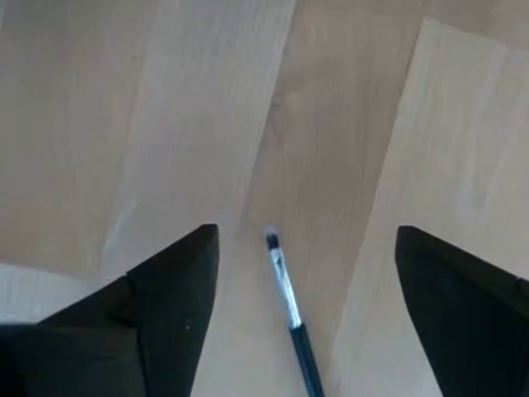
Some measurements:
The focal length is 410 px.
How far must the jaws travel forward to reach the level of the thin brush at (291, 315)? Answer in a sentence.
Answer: The forward offset of the thin brush at (291, 315) from the gripper's fingertips along the tool axis is 0.030 meters.
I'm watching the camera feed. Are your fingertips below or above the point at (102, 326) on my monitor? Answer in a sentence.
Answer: In the camera image, the fingertips are above the point at (102, 326).
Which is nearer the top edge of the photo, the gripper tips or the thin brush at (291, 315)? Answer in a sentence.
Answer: The gripper tips are closer to the top edge than the thin brush at (291, 315).
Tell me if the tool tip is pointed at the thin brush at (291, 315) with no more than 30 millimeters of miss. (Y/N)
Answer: N.
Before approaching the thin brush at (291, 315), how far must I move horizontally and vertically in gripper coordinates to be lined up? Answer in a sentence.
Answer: In gripper coordinates, pointing the fingers straight at the thin brush at (291, 315) calls for a shift of 0.004 meters left and 0.049 meters down.
